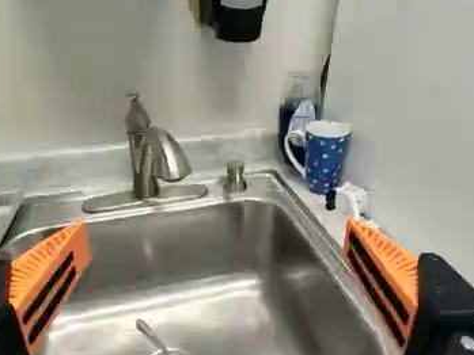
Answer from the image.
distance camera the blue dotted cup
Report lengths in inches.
24.7

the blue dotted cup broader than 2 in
Yes.

